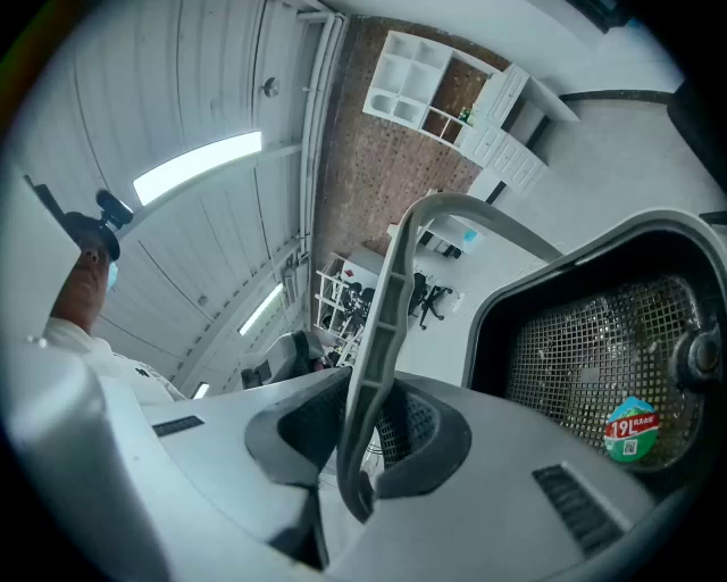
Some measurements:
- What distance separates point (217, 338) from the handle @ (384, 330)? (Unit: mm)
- Approx. 3100 mm.
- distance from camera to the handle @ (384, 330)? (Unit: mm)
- Approx. 86 mm.
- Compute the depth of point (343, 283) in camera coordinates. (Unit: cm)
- Approx. 321.9 cm.
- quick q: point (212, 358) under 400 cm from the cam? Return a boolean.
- True
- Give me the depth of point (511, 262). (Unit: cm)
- Approx. 118.1 cm.
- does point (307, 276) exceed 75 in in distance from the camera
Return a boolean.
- True
